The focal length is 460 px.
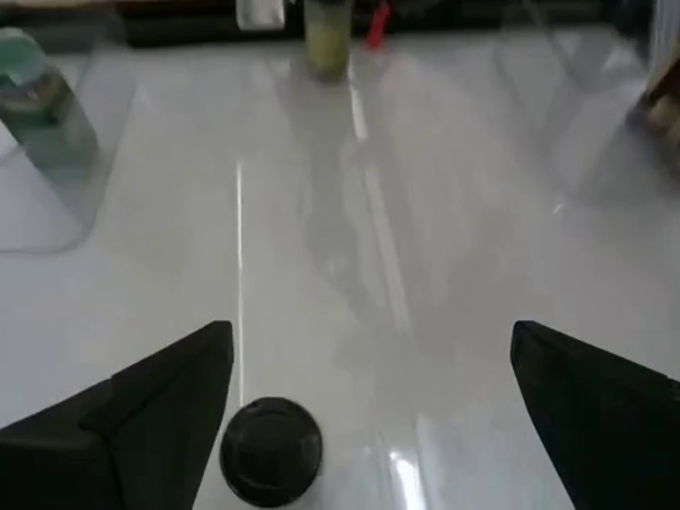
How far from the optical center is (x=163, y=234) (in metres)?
0.370

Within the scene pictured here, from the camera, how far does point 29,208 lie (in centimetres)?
37.3

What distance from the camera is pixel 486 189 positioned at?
0.412 metres

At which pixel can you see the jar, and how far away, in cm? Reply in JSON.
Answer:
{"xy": [269, 452], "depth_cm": 19.0}

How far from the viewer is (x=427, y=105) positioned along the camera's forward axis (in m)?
0.468

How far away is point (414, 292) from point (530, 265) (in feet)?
0.329

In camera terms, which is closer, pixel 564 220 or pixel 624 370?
pixel 624 370

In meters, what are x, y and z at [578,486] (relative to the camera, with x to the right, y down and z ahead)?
(0.043, 0.042, 0.082)

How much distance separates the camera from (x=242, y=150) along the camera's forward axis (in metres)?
0.422

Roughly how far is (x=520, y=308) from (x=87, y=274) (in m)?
0.332

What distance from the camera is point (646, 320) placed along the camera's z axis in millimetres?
349

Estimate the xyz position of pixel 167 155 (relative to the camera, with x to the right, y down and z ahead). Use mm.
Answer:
(-157, -91, 416)

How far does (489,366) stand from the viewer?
324mm

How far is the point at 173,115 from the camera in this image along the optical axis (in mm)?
443

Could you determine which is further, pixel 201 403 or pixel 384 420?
pixel 384 420

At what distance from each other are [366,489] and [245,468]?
0.122m

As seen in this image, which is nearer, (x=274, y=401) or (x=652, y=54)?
(x=274, y=401)

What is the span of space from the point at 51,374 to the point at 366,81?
1.275ft
